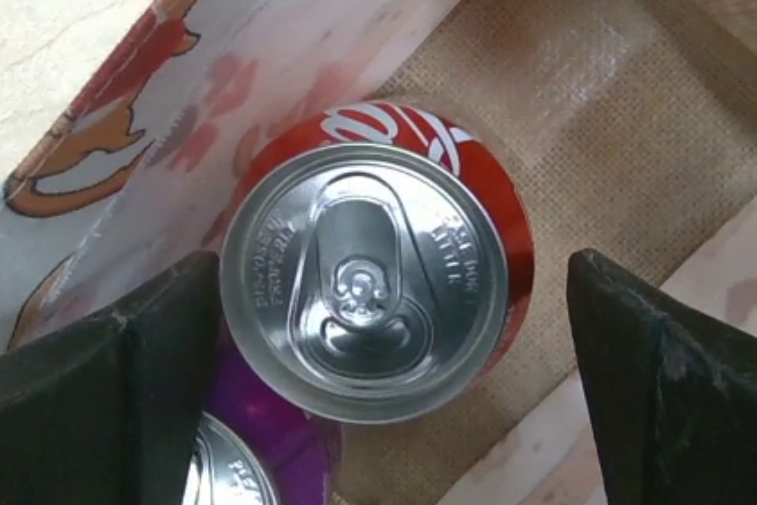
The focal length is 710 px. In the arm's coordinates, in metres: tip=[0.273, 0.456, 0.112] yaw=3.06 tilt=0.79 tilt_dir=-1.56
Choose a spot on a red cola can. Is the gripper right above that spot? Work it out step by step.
Red cola can: pixel (378, 250)
Where the gripper would land: (394, 264)
Gap right in the picture ≈ -0.002 m
Gap up in the picture ≈ 0.007 m
Picture right, in the arm's axes = (cos(yaw), sin(yaw)) = (cos(3.06), sin(3.06)) = (-0.997, 0.082)
Picture up, in the arm's axes = (-sin(yaw), cos(yaw)) = (-0.082, -0.997)
Move = gap right × picture right + gap up × picture up = -0.002 × (-0.997, 0.082) + 0.007 × (-0.082, -0.997) = (0.001, -0.007) m
Target = tip + move = (0.273, 0.456) + (0.001, -0.007) = (0.274, 0.449) m
Distance to move = √(0.001² + (-0.007)²) = 0.007 m
Lined up (within 0.02 m)? 0.007 < 0.02, so yes
